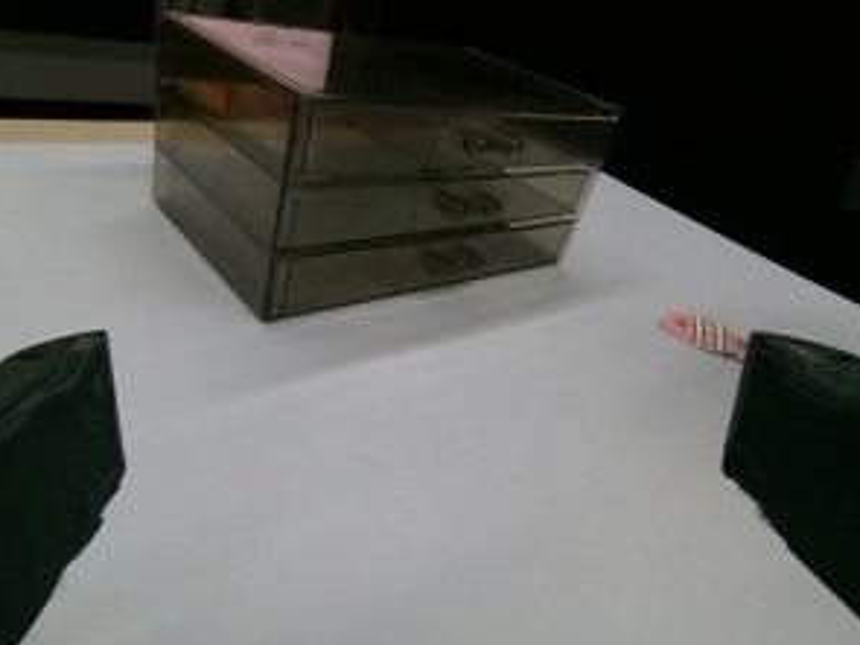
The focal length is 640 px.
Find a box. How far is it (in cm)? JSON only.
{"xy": [380, 164], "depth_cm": 28.7}
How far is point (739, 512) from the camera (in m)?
0.27
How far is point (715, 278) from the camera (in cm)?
49.0
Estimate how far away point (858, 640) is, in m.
0.23
